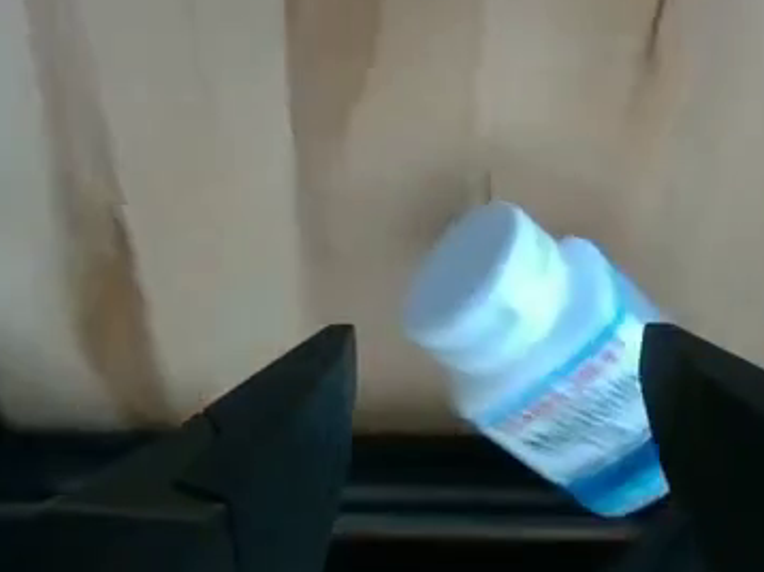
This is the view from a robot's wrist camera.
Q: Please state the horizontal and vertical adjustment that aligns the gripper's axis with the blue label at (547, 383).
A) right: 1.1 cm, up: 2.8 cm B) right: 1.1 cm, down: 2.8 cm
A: B
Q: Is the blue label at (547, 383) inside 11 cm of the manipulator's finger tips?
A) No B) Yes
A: B
